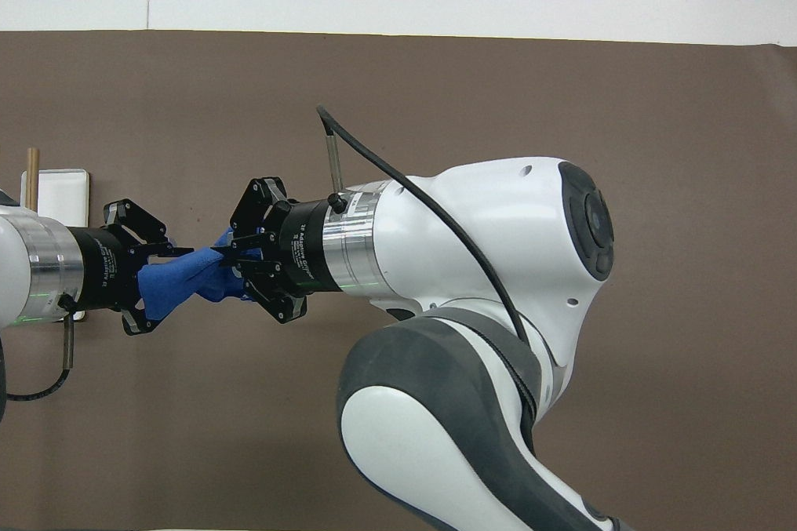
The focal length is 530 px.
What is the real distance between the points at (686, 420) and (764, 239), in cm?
31.6
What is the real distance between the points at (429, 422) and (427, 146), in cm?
68.4
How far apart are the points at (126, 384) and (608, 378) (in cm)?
75.6
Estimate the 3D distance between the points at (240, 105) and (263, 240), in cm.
50.9
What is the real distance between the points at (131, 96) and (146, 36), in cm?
10.4
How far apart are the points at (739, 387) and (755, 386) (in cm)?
2.5
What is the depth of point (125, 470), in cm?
81.5
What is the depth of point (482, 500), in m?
0.258
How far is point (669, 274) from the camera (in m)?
0.851
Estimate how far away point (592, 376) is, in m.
0.842
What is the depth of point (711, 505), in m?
0.821
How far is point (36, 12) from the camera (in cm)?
89.1
